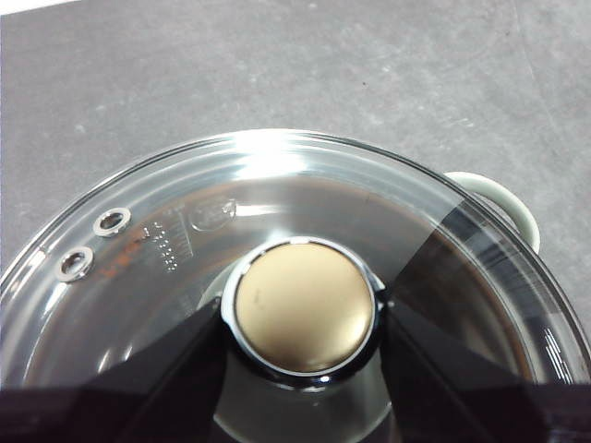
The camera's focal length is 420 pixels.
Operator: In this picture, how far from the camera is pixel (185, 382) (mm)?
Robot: Pixel (185, 382) sits about 96 mm away.
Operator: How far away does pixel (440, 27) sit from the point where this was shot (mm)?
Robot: The camera is 535 mm from pixel (440, 27).
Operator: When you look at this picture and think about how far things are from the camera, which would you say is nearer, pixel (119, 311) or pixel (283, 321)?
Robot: It looks like pixel (283, 321) is nearer.
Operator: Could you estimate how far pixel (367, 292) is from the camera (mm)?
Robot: Roughly 113 mm.
